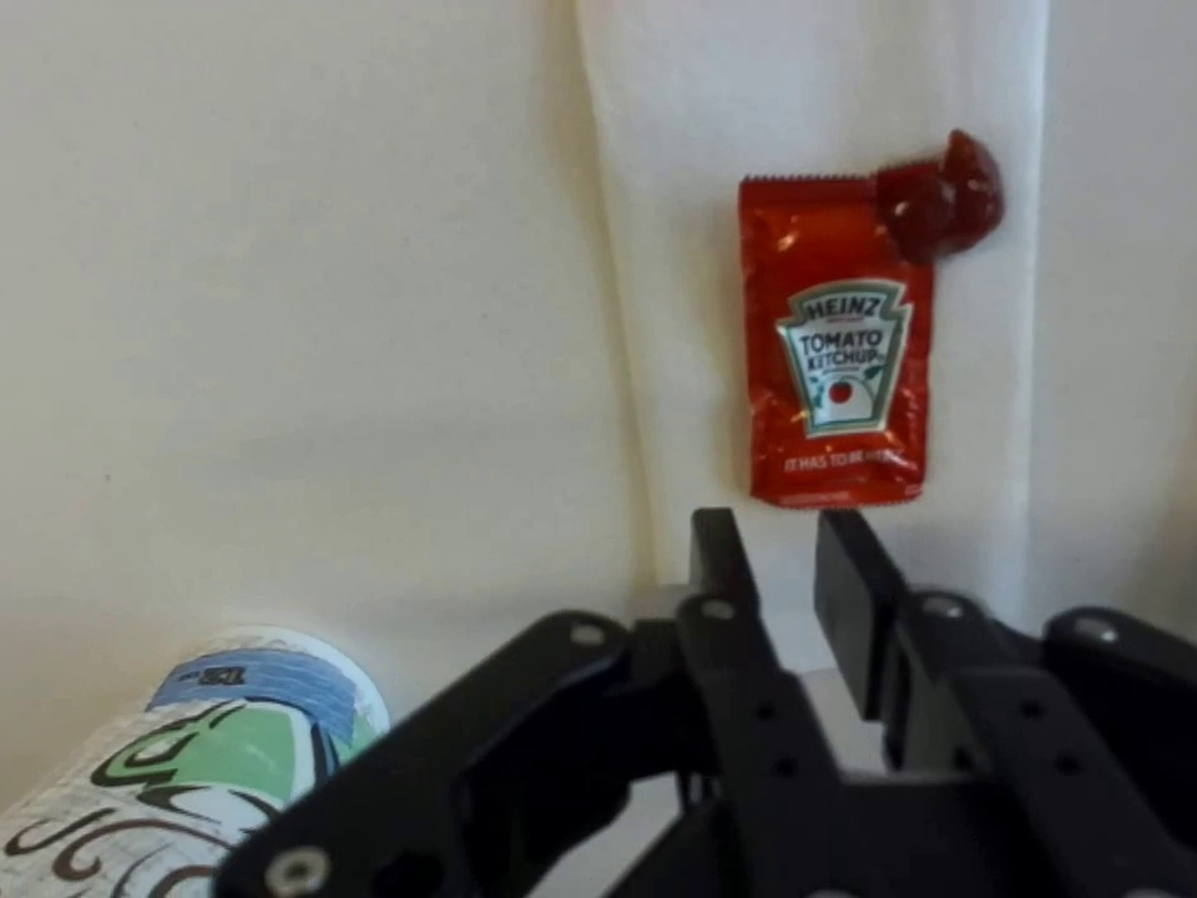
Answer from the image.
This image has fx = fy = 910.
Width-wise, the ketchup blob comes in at 2.2 centimeters.
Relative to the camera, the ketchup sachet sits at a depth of 18.6 centimeters.
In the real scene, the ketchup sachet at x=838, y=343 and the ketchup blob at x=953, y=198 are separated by 3.4 centimeters, point to point.
